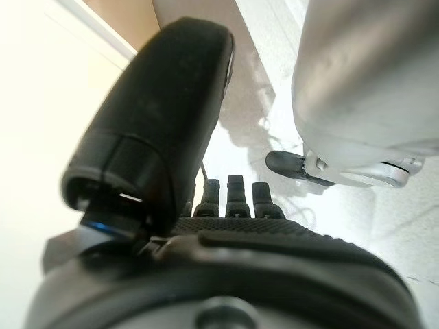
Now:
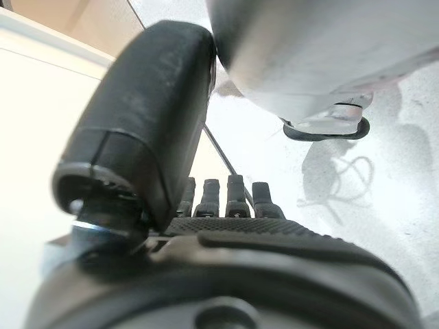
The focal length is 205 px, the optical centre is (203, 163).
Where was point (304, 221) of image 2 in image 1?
hidden
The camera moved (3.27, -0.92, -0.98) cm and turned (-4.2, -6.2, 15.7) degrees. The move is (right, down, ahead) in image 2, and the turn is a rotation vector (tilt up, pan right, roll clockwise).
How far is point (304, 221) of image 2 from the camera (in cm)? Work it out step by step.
Same point in image 1: hidden, so can't triangulate
Depth by eye ~ 63.0 cm
